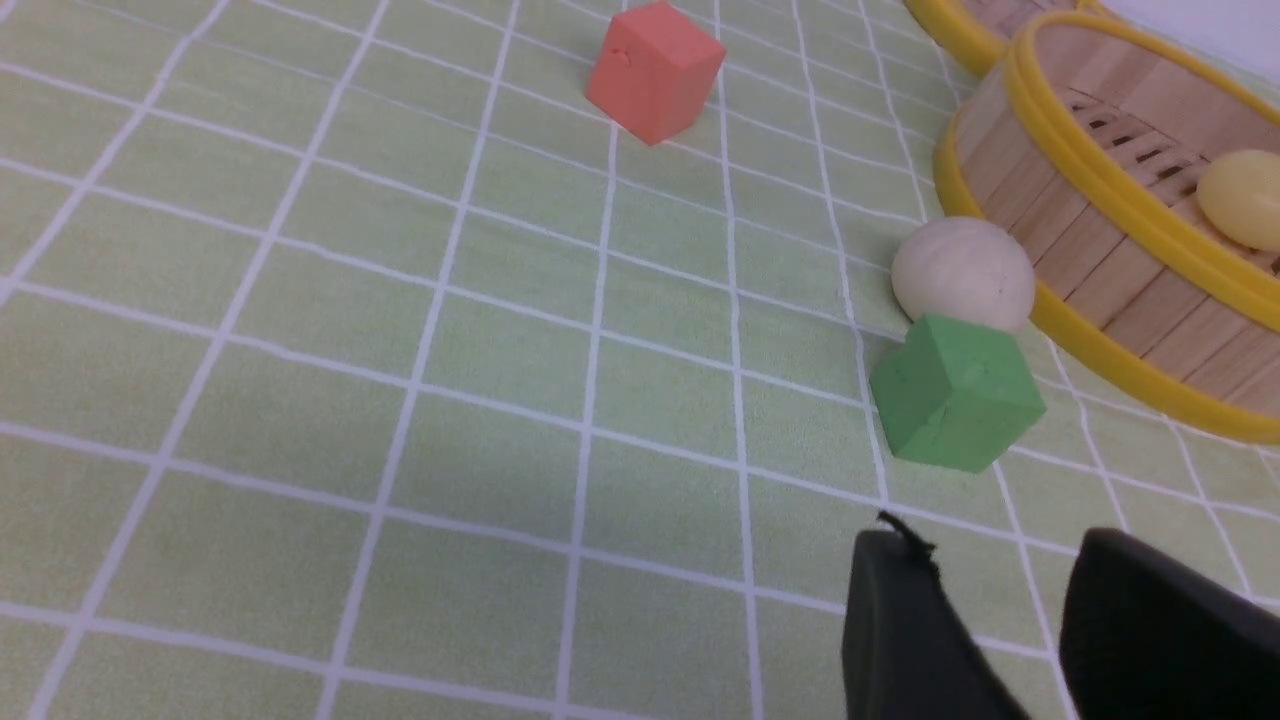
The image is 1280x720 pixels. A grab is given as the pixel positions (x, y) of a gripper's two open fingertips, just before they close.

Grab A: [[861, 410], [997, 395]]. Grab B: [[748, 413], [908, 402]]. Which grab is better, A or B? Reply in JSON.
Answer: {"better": "A", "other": "finger_hits_object"}

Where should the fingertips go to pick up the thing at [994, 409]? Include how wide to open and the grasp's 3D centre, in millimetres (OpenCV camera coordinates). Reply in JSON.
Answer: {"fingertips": [[893, 317], [980, 514]], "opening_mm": 82, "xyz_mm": [95, 12, 298]}

